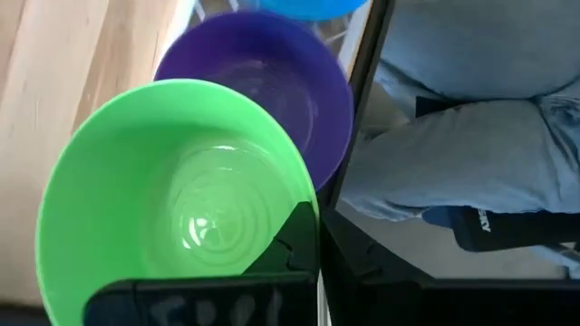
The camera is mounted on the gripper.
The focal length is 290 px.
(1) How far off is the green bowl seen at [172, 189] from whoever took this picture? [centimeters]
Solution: About 14.3 cm.
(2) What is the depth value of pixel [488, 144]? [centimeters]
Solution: About 49.6 cm.
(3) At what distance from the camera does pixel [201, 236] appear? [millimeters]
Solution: About 141 mm.
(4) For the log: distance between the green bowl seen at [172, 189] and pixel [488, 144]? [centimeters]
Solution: About 53.0 cm.
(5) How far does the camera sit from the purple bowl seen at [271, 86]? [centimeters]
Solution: About 21.4 cm.
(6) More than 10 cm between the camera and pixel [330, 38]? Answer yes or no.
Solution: Yes.
